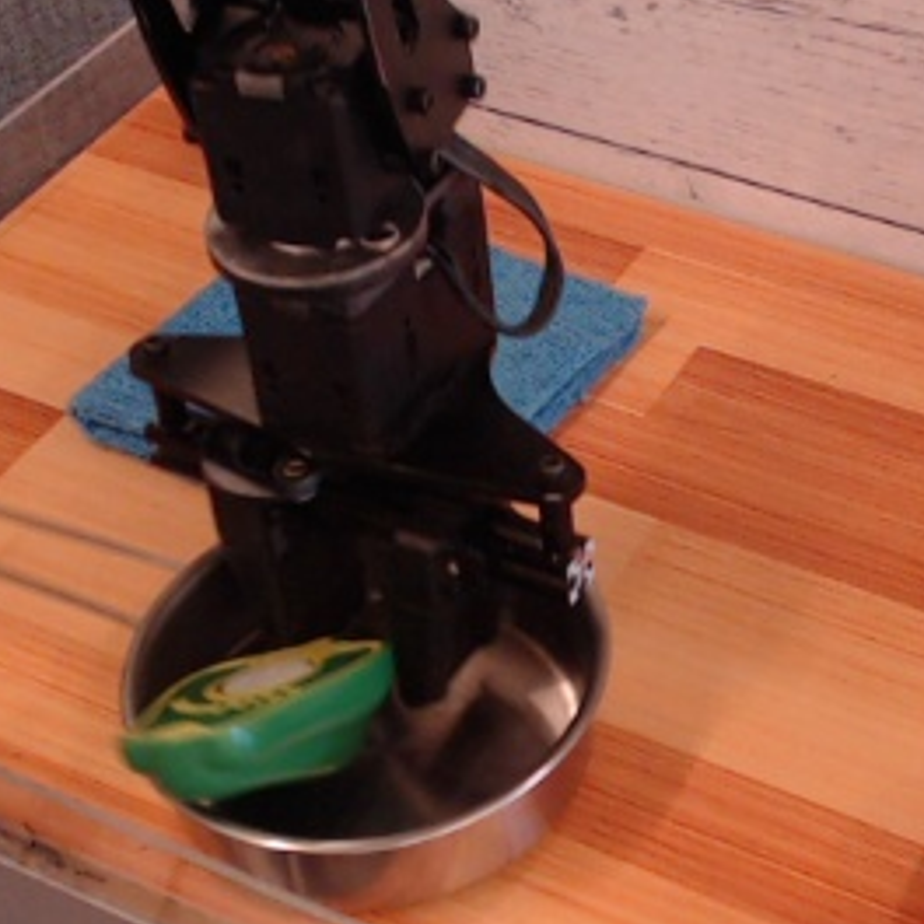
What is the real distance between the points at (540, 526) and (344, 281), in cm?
6.2
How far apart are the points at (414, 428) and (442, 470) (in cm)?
1.4
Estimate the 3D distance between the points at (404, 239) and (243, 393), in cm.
6.1
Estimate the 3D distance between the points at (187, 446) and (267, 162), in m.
0.092
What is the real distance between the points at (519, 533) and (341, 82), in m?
0.099
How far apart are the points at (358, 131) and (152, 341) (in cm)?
9.2
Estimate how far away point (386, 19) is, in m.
0.346
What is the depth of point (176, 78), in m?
0.366
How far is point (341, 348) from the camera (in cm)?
38.6
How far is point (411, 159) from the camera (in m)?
0.369
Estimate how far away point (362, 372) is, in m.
0.390
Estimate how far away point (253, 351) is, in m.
0.399
